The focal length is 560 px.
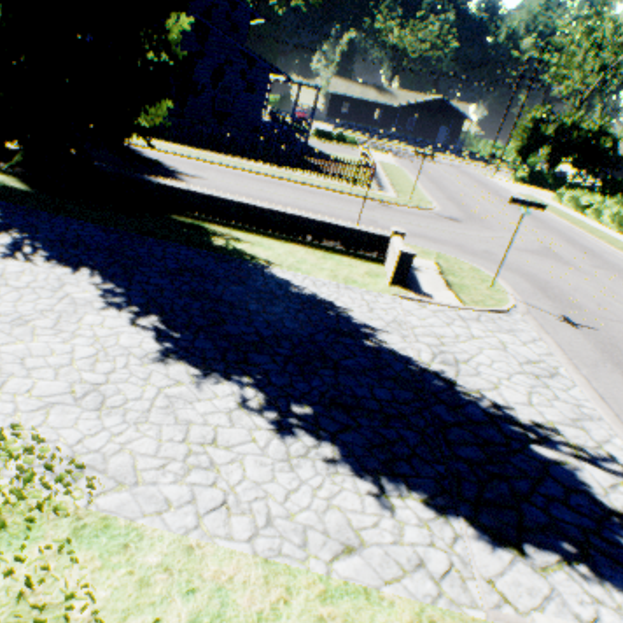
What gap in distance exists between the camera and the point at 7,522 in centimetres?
470

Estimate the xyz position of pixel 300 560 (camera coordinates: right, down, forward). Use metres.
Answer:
(-0.12, 2.49, 5.34)

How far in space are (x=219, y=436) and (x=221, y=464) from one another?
59 centimetres

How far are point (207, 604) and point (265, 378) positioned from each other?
452cm

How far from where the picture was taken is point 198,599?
14.9 ft

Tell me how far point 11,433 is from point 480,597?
17.5ft

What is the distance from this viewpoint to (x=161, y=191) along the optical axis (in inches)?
687

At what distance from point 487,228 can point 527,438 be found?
69.7 ft

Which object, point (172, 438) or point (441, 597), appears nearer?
point (441, 597)

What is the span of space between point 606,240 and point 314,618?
110 feet

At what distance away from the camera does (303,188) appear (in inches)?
1109

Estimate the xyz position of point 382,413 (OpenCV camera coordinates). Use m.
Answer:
(1.04, 1.61, 8.72)

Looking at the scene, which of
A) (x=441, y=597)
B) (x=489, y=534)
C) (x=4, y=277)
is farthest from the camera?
(x=4, y=277)

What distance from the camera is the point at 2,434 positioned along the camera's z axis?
577 cm

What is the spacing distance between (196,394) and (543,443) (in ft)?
17.6

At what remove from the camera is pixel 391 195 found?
105 ft

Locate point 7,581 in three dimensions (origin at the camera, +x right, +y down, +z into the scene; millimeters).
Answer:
(-2546, 2264, 4131)

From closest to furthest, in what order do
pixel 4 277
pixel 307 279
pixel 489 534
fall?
pixel 489 534
pixel 4 277
pixel 307 279

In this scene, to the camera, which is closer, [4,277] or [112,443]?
[112,443]

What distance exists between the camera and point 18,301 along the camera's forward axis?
29.8 feet

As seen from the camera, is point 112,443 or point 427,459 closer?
point 112,443

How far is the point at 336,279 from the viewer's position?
1501cm

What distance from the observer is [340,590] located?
5139 mm
